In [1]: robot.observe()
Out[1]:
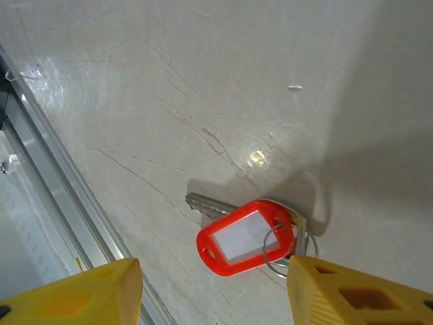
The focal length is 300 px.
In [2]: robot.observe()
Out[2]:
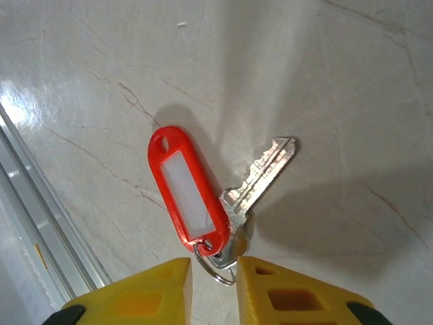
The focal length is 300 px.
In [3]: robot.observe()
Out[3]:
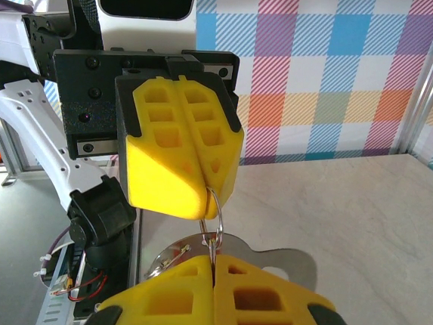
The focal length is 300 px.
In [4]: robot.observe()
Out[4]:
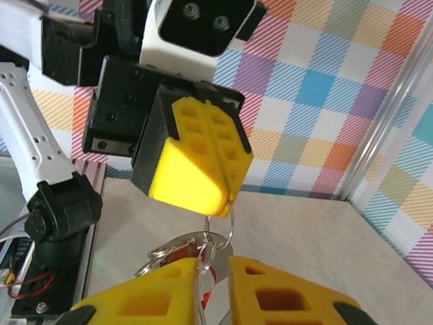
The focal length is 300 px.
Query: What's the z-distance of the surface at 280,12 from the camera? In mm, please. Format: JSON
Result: {"value_mm": 650}
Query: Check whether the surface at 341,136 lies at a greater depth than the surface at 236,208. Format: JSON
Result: {"value": true}
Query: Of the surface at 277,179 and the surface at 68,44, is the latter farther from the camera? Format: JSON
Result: {"value": false}
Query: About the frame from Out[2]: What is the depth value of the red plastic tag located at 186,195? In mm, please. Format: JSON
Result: {"value_mm": 107}
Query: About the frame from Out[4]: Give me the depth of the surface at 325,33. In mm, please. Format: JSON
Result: {"value_mm": 698}
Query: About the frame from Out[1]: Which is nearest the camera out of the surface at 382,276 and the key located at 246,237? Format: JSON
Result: {"value": "surface at 382,276"}
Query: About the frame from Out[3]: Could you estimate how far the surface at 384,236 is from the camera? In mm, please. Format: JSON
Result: {"value_mm": 551}
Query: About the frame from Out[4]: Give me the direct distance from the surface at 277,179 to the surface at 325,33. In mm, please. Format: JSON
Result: {"value_mm": 409}
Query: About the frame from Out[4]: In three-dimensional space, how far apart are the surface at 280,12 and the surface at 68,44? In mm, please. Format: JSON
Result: {"value_mm": 530}
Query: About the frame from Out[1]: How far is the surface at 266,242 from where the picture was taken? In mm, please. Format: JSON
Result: {"value_mm": 109}
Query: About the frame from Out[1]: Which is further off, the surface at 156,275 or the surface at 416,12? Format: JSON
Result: {"value": "surface at 156,275"}
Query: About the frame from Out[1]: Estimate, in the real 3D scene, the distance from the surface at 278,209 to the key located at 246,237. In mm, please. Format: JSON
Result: {"value_mm": 20}
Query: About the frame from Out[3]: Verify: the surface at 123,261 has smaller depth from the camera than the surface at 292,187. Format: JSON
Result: {"value": true}
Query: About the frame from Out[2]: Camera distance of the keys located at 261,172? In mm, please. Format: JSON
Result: {"value_mm": 89}
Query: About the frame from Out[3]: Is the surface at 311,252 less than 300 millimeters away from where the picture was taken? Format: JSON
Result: {"value": false}
